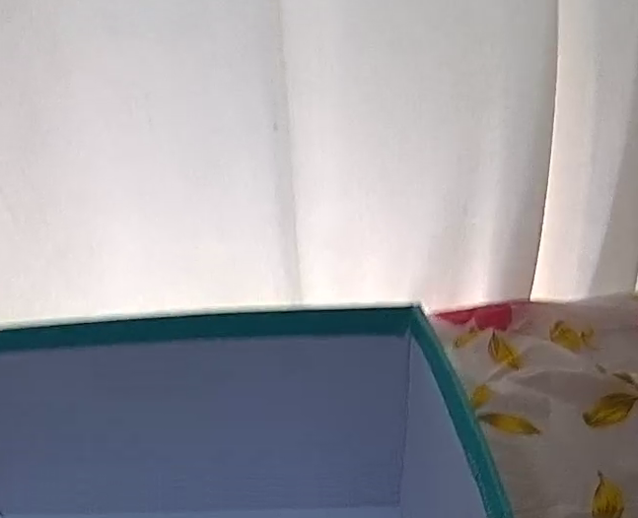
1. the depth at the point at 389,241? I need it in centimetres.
49.4 centimetres
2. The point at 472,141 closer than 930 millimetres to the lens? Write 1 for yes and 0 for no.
1
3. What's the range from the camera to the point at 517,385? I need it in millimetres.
439 millimetres
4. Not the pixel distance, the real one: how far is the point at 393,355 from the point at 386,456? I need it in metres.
0.055 metres
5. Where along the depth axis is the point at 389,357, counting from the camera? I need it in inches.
12.3 inches
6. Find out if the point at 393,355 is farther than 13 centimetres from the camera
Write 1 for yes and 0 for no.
1
